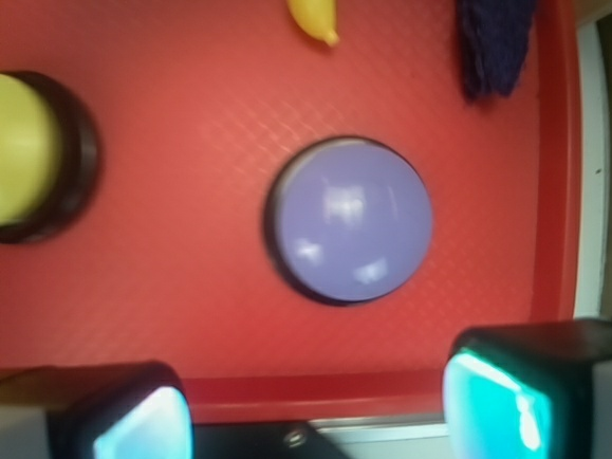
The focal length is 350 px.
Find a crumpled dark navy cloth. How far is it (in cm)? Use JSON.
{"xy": [495, 48], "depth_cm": 17.0}
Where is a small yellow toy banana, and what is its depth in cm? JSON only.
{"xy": [315, 19], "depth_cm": 16.2}
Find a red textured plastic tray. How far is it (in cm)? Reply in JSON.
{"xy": [189, 242], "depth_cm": 18.0}
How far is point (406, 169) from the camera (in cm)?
15.8
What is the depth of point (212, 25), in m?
0.170
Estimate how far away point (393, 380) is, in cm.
19.8
